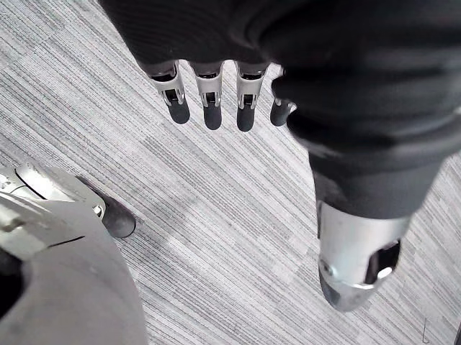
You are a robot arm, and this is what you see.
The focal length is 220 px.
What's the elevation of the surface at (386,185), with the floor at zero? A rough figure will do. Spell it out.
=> Fifty-three centimetres.
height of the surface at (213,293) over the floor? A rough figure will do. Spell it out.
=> Zero centimetres.
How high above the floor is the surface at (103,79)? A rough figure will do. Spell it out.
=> Zero centimetres.
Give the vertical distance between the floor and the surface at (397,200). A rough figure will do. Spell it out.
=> Fifty-three centimetres.
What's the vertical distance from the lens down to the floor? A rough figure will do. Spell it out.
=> Fifty-eight centimetres.
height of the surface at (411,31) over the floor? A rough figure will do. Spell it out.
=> Fifty-five centimetres.
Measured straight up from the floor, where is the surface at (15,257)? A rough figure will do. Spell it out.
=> Forty-one centimetres.
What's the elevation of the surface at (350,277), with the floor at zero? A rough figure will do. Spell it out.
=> Fifty centimetres.
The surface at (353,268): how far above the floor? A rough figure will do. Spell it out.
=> Fifty-one centimetres.
